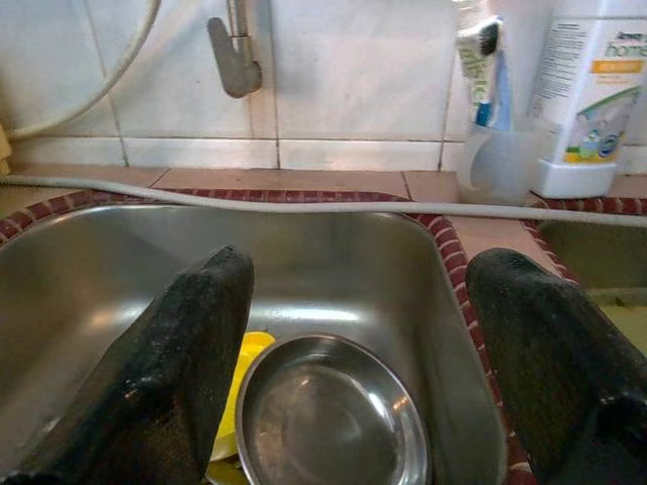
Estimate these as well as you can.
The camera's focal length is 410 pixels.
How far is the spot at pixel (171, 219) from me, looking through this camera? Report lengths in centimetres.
about 42.8 cm
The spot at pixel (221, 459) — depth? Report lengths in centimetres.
about 32.1 cm
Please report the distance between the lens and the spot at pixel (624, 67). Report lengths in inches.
about 13.6 in
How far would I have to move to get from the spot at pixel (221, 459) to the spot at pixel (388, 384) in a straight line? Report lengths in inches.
about 6.1 in
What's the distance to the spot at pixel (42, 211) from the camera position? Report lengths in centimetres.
about 40.6 cm
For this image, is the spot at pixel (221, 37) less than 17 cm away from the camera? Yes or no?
no
